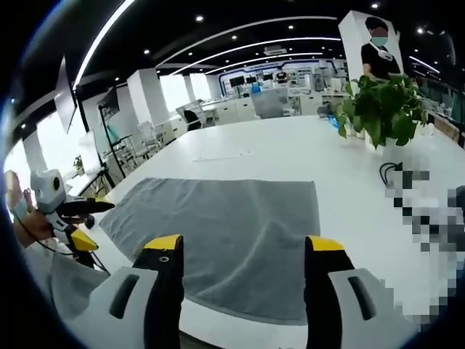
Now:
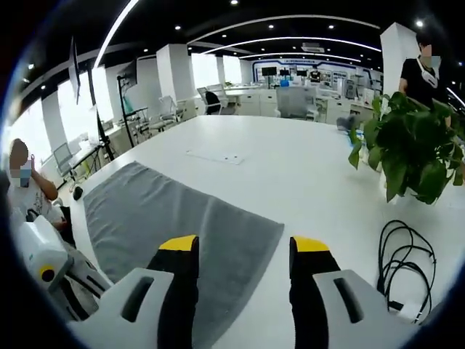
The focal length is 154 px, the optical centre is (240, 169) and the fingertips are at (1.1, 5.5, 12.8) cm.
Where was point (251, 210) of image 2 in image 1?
[284, 180]
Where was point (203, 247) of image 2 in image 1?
[265, 213]
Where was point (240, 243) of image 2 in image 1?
[290, 201]
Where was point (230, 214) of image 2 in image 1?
[271, 187]
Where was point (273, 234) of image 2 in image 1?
[309, 190]
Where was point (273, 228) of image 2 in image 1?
[307, 186]
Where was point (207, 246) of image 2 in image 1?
[267, 211]
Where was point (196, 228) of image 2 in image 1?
[250, 203]
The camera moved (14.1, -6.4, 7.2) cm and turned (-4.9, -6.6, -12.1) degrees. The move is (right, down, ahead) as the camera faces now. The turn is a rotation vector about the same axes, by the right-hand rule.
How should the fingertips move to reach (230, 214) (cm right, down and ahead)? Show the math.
In image 1: (271, 187)
Lens distortion: small
Corrected for the turn = (271, 187) rotated by (4.9, 6.6, 12.1) degrees = (286, 182)
Shift in x = 286 − 230 = 56 px
Pixels from centre = 286 − 240 = 46 px
Depth = (focal length × move right − pixels from centre × move ahead) / shift = (154 × 14.1 − 46 × 7.2) / 56 = (2171.4 − 331.2) / 56 = 1840.2 / 56 = 32.9 cm
Right of the camera ≈ -2.2 cm
Down from the camera ≈ 10.0 cm
From the fingertips = (right, down, depth) − fingertips = (-2.2, 10.0, 32.9) − (1.1, 5.5, 12.8) = (-3.3, 4.5, 20.1) cm
Between the fingers? no
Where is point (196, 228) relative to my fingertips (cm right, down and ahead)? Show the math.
In image 1: (250, 203)
Lens distortion: small
Corrected for the turn = (250, 203) rotated by (4.9, 6.6, 12.1) degrees = (262, 193)
Shift in x = 262 − 196 = 66 px
Pixels from centre = 262 − 240 = 22 px
Depth = (focal length × move right − pixels from centre × move ahead) / shift = (154 × 14.1 − 22 × 7.2) / 66 = (2171.4 − 158.4) / 66 = 2013 / 66 = 30.5 cm
Right of the camera ≈ -9.5 cm
Down from the camera ≈ 12.8 cm
From the fingertips = (right, down, depth) − fingertips = (-9.5, 12.8, 30.5) − (1.1, 5.5, 12.8) = (-10.6, 7.3, 17.7) cm
Between the fingers? no
